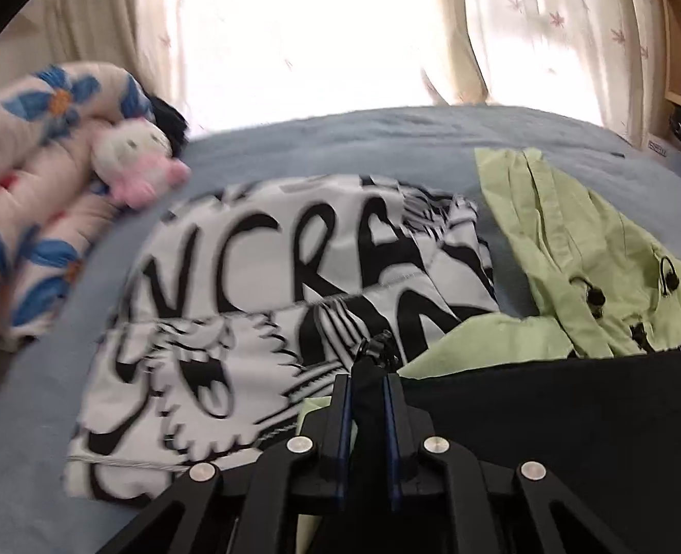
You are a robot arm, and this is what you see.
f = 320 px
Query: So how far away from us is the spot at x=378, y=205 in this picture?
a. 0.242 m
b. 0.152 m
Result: a
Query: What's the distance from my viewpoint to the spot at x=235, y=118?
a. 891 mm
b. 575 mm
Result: a
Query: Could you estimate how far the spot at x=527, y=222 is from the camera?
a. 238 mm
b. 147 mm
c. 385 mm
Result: a
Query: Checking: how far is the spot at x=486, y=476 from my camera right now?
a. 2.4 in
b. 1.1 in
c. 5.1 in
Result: a
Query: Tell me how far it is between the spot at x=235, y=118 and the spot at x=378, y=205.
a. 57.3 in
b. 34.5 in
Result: b
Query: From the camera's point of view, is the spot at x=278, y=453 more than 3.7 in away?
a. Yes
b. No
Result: b
